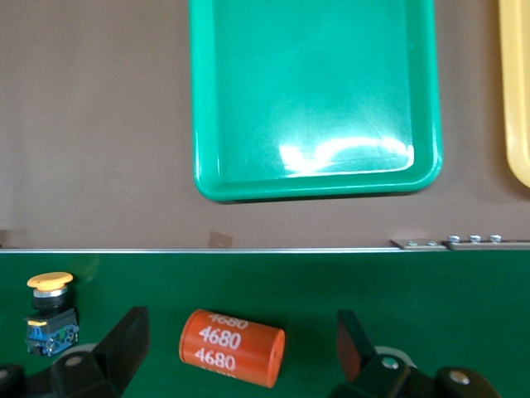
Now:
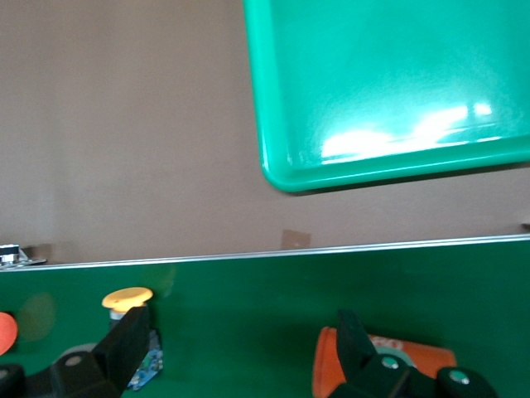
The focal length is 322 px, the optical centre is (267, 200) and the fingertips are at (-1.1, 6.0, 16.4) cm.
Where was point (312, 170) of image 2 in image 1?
[237, 183]
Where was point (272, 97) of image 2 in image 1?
[208, 119]
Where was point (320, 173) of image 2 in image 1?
[242, 187]
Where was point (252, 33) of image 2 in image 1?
[195, 64]
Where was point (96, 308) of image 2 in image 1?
[22, 287]
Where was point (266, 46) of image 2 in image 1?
[207, 76]
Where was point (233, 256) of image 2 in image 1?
[153, 251]
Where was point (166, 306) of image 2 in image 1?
[85, 289]
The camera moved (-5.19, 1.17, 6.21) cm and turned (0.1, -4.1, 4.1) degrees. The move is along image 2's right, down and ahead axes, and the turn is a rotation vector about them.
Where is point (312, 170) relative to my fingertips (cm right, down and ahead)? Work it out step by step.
In image 1: (237, 183)
Lens distortion: small
With the camera's turn undone = (237, 183) rotated by (-0.1, 4.1, -4.1) degrees = (259, 185)
Disparity in x = 259 - 312 = -53 px
Pixels from centre = 259 - 267 = -8 px
Depth = (focal length * move right - pixels from centre * move ahead) / disparity = (322 * (-5.19) - (-8) * 6.21) / (-53) = (-1671.18 - (-49.68)) / (-53) = -1621.5 / (-53) = 30.6 cm
Right of the camera = (x - centre x) * depth / focal length = (312 - 267) * 30.6 / 322 = 4.3 cm
Down from the camera = (y - centre y) * depth / focal length = (170 - 200) * 30.6 / 322 = -2.9 cm
From the fingertips = (right, down, depth) - fingertips = (4.3, -2.9, 30.6) - (-1.1, 6.0, 16.4) = (5.4, -8.9, 14.2) cm
Would closing now pinch that exact spot? no
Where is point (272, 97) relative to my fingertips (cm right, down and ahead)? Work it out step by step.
In image 1: (208, 119)
Lens distortion: small
With the camera's turn undone = (208, 119) rotated by (-0.1, 4.1, -4.1) degrees = (226, 124)
Disparity in x = 226 - 272 = -46 px
Pixels from centre = 226 - 267 = -41 px
Depth = (focal length * move right - pixels from centre * move ahead) / disparity = (322 * (-5.19) - (-41) * 6.21) / (-46) = (-1671.18 - (-254.61)) / (-46) = -1416.57 / (-46) = 30.8 cm
Right of the camera = (x - centre x) * depth / focal length = (272 - 267) * 30.8 / 322 = 0.5 cm
Down from the camera = (y - centre y) * depth / focal length = (97 - 200) * 30.8 / 322 = -9.9 cm
From the fingertips = (right, down, depth) - fingertips = (0.5, -9.9, 30.8) - (-1.1, 6.0, 16.4) = (1.6, -15.9, 14.4) cm
Would closing now pinch that exact spot? no
